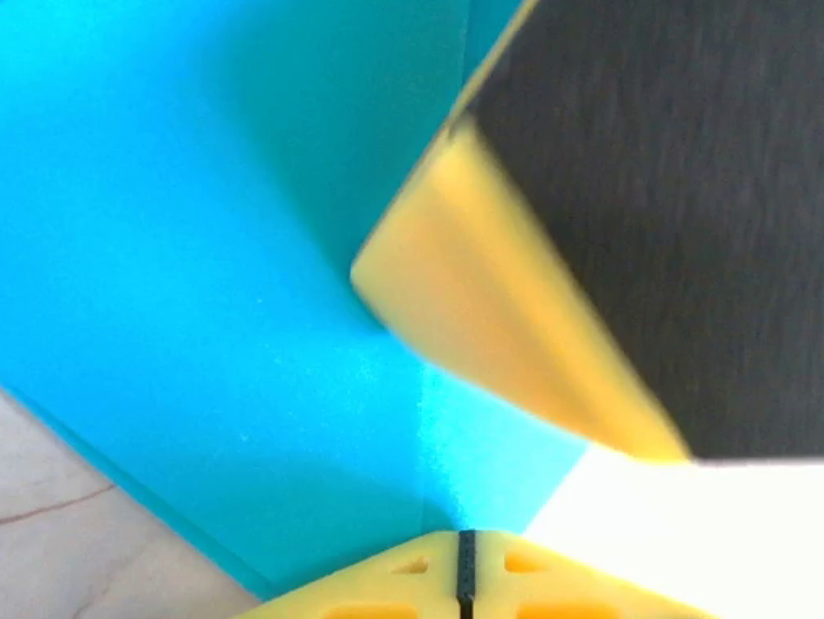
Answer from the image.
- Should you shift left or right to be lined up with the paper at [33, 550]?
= left
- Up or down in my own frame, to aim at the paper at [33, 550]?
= up
